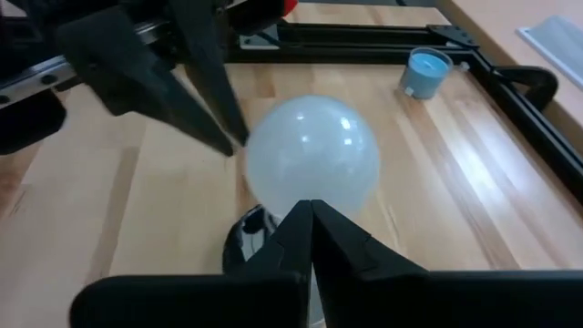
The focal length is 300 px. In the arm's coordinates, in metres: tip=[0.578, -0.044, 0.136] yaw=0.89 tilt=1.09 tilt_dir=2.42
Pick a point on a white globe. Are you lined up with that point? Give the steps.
White globe: at (312, 148)
Spot straight below the gripper: (290, 312)
Error right in the picture ~ -0.003 m
Error up in the picture ~ 0.020 m
Picture right, in the arm's axes = (cos(yaw), sin(yaw)) = (cos(0.89), sin(0.89)) = (0.629, 0.777)
Picture up, in the arm's axes = (-sin(yaw), cos(yaw)) = (-0.777, 0.629)
Move = error right * picture right + error up * picture up = -0.003 * (0.629, 0.777) + 0.020 * (-0.777, 0.629) = (-0.017, 0.010) m
New position = tip + move = (0.578, -0.044) + (-0.017, 0.010) = (0.561, -0.034) m
Distance to move = sqrt((-0.017)**2 + 0.010**2) = 0.01972 m
Lined up (within 0.02 m)? 0.01972 < 0.02, so yes
